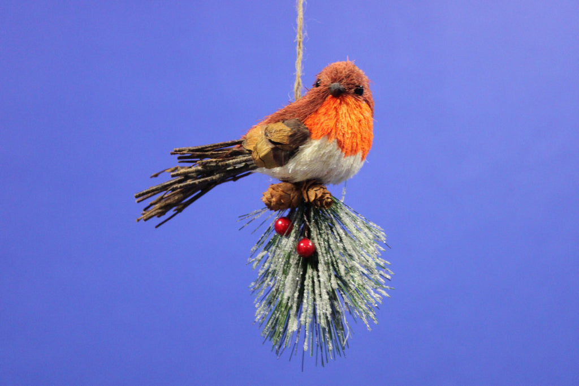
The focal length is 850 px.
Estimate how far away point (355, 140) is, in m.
0.486
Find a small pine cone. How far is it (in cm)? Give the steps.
Position in the image: (282, 196)
Endpoints: (261, 198), (302, 194)
Size in the image = sqrt((302 - 261)**2 + (198 - 194)**2) = 41 px
Physical size ~ 2.4 cm
Distance from the camera = focal length * physical size / size in the image = 850 * 2.4 / 41 = 49.8 cm
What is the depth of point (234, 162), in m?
0.493
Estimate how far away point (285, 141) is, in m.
0.472
